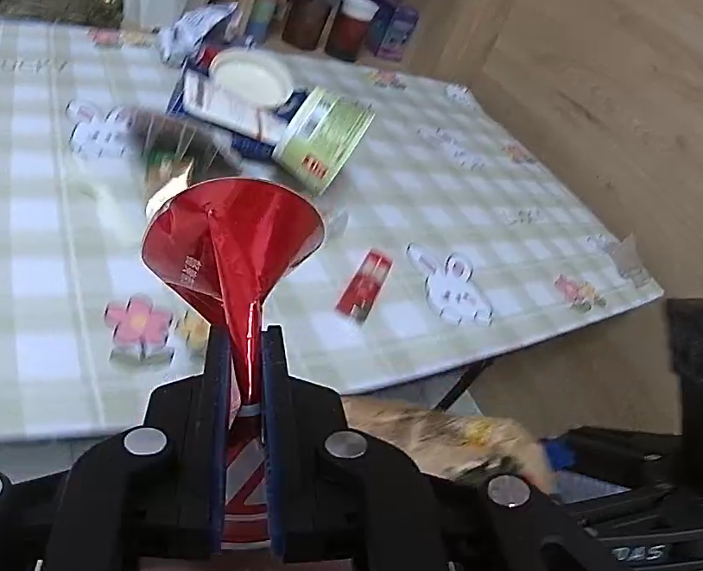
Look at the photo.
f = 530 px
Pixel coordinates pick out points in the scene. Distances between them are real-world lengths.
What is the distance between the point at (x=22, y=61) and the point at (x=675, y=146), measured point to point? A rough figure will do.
918mm

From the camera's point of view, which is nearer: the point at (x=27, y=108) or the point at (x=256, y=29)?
The point at (x=27, y=108)

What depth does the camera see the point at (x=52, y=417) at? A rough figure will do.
239mm

